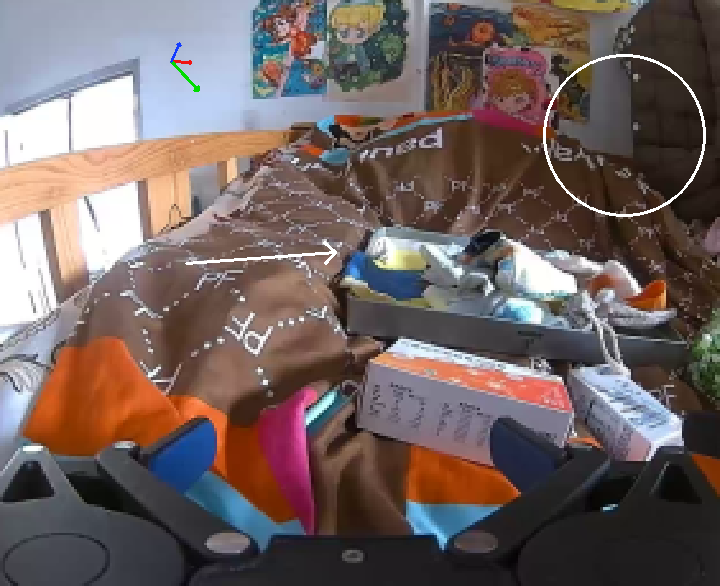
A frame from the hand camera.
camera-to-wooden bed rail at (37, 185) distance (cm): 33
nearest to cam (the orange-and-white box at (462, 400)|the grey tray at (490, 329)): orange-and-white box
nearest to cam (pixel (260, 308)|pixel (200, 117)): pixel (260, 308)
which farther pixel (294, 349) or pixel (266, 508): pixel (294, 349)
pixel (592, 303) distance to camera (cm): 38
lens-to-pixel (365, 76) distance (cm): 119
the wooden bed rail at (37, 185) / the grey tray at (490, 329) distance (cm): 46
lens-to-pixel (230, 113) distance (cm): 130
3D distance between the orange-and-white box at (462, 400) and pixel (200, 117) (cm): 142
